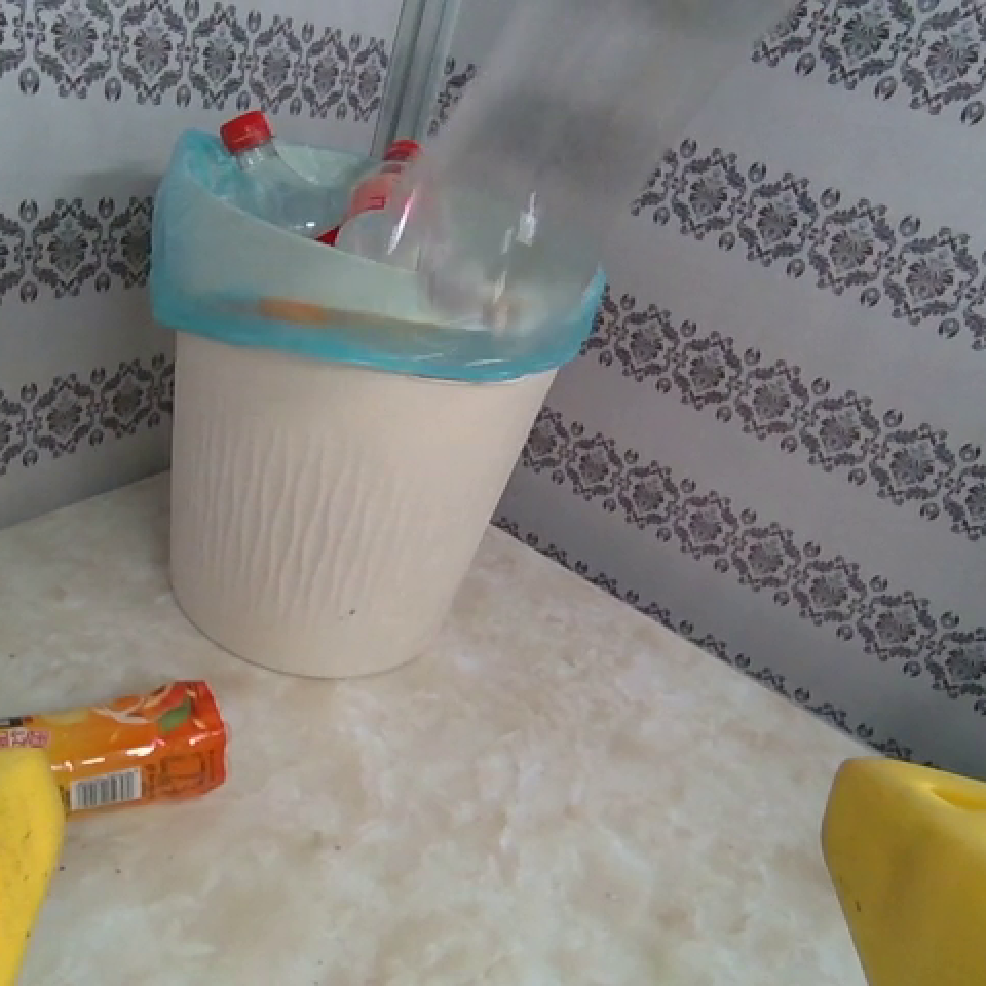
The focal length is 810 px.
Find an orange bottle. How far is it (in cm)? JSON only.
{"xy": [122, 744], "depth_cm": 40.9}
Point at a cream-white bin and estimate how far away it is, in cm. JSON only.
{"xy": [348, 514], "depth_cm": 48.0}
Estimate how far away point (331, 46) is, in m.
0.670
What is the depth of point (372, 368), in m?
0.420
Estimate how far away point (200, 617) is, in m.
0.565
